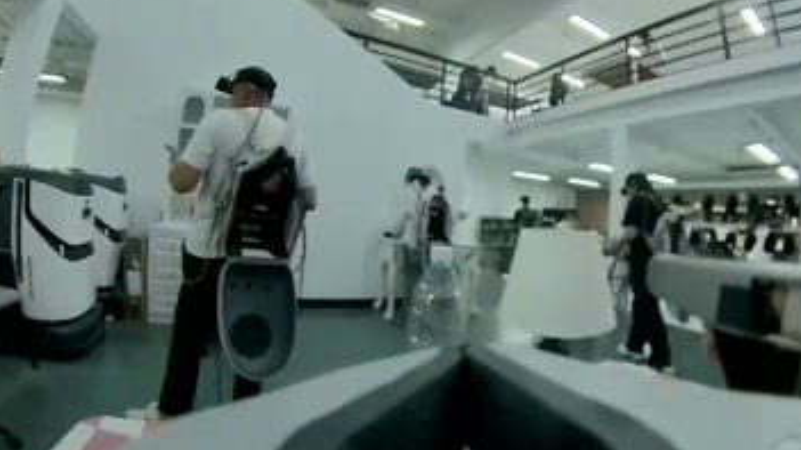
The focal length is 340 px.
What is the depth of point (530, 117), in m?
4.952
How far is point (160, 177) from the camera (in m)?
2.200
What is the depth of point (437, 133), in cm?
357.0
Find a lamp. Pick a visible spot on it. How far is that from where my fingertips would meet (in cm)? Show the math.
Where the fingertips would meet: at (474, 338), depth: about 11.0 cm
Lamp: at (557, 293), depth: about 51.3 cm
Ahead = object depth - fingertip depth = 51.3 - 11.0 = 40.3 cm
Right of the fingertips: about 16.0 cm
Down from the fingertips: about 12.4 cm
Distance = sqrt(ahead^2 + right^2 + down^2) = sqrt(40.3^2 + 16.0^2 + 12.4^2) = 45.1 cm
